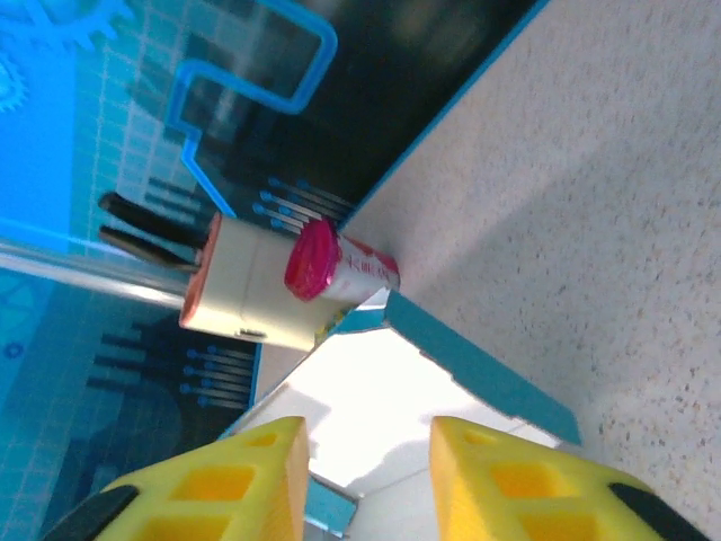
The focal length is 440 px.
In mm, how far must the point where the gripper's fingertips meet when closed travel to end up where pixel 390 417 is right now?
207

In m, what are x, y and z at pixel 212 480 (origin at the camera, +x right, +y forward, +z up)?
(-0.025, 0.073, -0.034)

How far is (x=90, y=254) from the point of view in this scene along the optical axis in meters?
0.853

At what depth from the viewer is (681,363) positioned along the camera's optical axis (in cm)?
23.3

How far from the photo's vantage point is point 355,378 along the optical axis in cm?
25.9

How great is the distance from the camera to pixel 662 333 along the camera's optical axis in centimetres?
24.5

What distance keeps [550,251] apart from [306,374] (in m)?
0.202

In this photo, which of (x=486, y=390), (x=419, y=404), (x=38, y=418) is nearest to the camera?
(x=486, y=390)

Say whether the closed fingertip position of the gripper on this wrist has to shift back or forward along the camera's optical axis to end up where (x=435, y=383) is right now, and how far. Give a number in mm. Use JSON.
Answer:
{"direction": "forward", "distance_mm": 152}

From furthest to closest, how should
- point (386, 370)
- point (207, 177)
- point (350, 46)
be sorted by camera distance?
1. point (207, 177)
2. point (350, 46)
3. point (386, 370)

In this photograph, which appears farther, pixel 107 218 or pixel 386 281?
pixel 107 218

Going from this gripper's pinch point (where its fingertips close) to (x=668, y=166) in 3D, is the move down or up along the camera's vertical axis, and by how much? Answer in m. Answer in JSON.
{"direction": "up", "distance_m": 0.102}

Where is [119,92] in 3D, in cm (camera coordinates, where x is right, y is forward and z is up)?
(-30.7, 55.3, 23.1)

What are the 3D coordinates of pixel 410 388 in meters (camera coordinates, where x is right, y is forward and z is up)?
(0.028, 0.256, -0.066)

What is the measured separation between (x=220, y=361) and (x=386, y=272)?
0.587 m

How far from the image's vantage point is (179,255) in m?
0.579

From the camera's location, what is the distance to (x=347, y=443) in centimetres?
32.6

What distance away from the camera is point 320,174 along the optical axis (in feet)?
2.191

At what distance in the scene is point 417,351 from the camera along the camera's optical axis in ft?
0.715

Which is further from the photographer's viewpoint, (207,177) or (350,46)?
(207,177)

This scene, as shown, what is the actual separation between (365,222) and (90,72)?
392 mm

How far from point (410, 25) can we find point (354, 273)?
0.905ft

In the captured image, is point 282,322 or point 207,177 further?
point 207,177

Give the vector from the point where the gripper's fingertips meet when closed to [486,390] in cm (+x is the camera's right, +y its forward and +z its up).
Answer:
(6.1, 12.9, -2.4)

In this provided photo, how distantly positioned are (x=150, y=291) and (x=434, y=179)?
26.63 inches

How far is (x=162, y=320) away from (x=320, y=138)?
0.554 metres

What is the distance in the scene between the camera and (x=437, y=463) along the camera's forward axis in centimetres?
8.3
